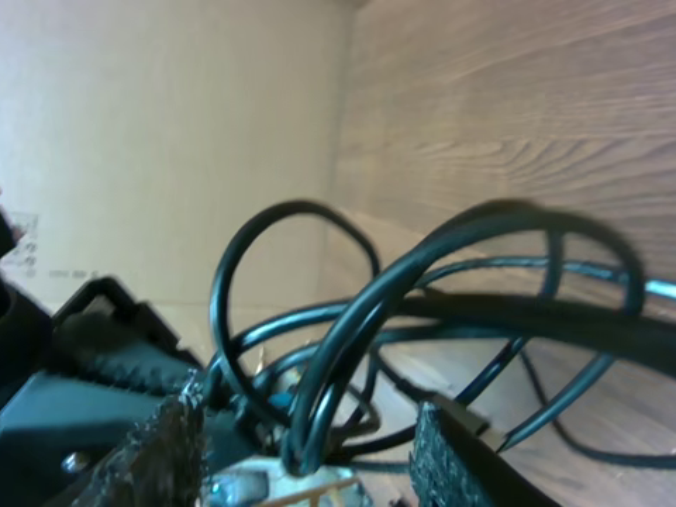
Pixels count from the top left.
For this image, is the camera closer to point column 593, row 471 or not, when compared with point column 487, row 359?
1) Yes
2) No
1) Yes
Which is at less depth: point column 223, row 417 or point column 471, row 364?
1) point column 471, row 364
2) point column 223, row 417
2) point column 223, row 417
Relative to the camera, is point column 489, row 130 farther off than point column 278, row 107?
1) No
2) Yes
1) No
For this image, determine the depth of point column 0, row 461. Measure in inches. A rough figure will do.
5 in
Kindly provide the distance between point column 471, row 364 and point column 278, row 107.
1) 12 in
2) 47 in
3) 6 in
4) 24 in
4) 24 in
